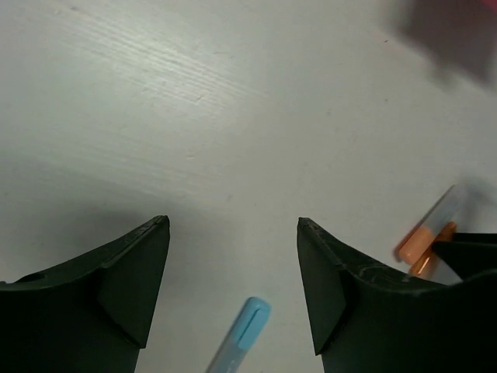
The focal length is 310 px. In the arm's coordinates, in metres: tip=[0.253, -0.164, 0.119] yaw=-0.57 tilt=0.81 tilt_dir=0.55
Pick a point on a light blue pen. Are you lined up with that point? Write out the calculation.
Light blue pen: at (247, 326)
Spot straight below the gripper: (181, 188)
Offset right in the image ~ 0.053 m
Offset up in the image ~ -0.129 m
Image right, in the arm's axes = (cos(yaw), sin(yaw)) = (cos(-0.57), sin(-0.57)) = (0.842, -0.540)
Image up, in the arm's axes = (-sin(yaw), cos(yaw)) = (0.540, 0.842)
Move = offset right * image right + offset up * image up = 0.053 * (0.842, -0.540) + (-0.129) * (0.540, 0.842) = (-0.025, -0.137) m
Target = tip + move = (0.253, -0.164) + (-0.025, -0.137) = (0.228, -0.301) m
Length of the move = sqrt((-0.025)**2 + (-0.137)**2) = 0.139 m
Lined up (within 0.02 m)? 0.139 >= 0.02, so no
